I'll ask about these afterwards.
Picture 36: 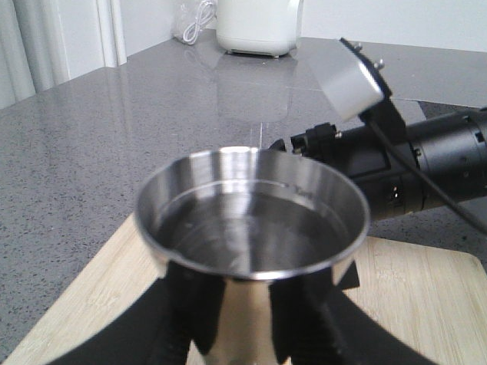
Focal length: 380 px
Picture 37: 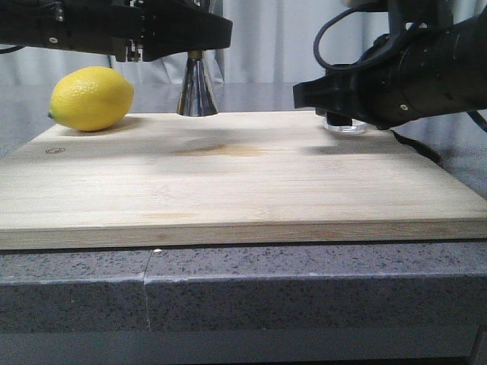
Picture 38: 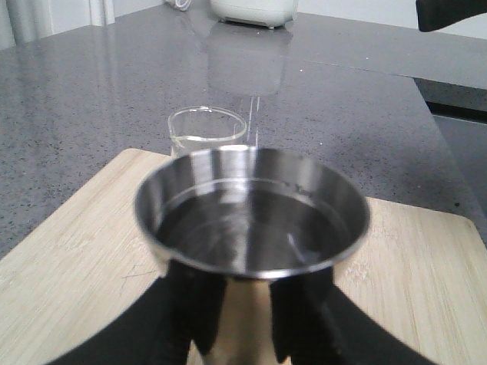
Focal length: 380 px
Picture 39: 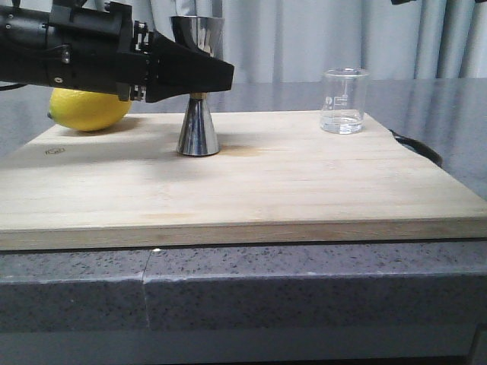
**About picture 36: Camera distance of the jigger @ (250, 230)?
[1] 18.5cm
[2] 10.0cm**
[2] 10.0cm

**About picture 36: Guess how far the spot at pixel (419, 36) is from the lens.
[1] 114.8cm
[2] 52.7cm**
[1] 114.8cm

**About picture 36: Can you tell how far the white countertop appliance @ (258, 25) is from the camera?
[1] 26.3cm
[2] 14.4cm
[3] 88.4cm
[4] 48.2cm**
[3] 88.4cm

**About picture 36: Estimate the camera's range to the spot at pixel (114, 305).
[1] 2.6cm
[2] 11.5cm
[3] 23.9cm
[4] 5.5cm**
[3] 23.9cm

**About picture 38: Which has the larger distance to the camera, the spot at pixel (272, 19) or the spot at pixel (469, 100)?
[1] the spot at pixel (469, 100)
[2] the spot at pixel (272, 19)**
[2] the spot at pixel (272, 19)

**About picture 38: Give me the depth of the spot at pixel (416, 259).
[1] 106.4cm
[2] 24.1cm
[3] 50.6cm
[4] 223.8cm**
[2] 24.1cm

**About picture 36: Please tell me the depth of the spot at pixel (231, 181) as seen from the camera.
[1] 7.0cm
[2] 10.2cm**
[2] 10.2cm

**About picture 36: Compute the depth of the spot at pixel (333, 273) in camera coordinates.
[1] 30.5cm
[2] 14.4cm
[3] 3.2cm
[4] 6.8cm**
[4] 6.8cm

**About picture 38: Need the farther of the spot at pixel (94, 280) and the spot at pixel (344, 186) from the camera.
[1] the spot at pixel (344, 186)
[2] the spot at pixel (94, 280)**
[2] the spot at pixel (94, 280)

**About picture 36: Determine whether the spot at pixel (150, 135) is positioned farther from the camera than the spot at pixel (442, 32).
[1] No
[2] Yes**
[1] No

